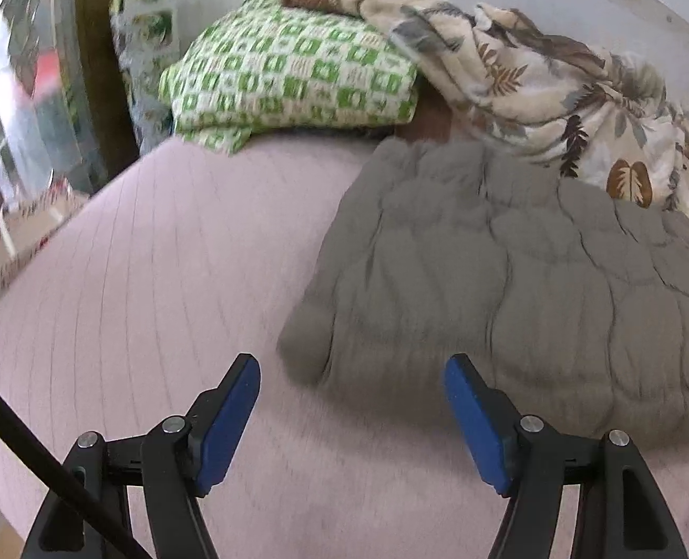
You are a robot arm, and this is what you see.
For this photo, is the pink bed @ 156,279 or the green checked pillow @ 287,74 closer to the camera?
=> The pink bed
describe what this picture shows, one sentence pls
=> A two-fingered gripper with blue pads is held over a pink bed with a folded grey quilt on it, and a green-and-white pillow and a leaf-patterned blanket behind.
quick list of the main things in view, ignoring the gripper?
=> bed, folded quilt, checked pillow, leaf-print blanket
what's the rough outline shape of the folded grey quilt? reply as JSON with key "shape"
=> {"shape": "roughly rectangular"}
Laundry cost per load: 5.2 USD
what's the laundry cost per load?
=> 5.2 USD
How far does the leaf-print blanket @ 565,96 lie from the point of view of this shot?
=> 422 mm
